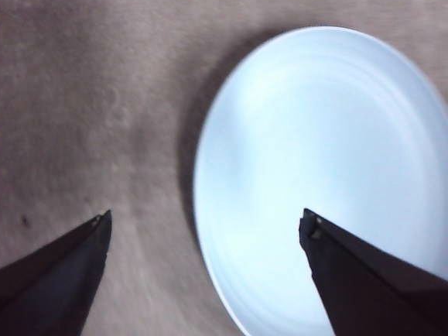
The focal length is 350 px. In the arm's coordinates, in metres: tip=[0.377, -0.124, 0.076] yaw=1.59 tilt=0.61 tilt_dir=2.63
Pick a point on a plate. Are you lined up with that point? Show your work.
Plate: pixel (326, 123)
Going straight down, the gripper lands at: (166, 217)
Error right in the image ≈ 0.108 m
Error up in the image ≈ 0.061 m
Image right, in the arm's axes = (cos(yaw), sin(yaw)) = (cos(1.59), sin(1.59)) = (-0.019, 1.000)
Image up, in the arm's axes = (-sin(yaw), cos(yaw)) = (-1.000, -0.019)
Move = error right × image right + error up × image up = 0.108 × (-0.019, 1.000) + 0.061 × (-1.000, -0.019) = (-0.063, 0.107) m
Goal = tip + move = (0.377, -0.124) + (-0.063, 0.107) = (0.314, -0.017) m
Length of the move = √((-0.063)² + 0.107²) = 0.124 m
Lined up (within 0.02 m)? 0.124 ≥ 0.02, so no
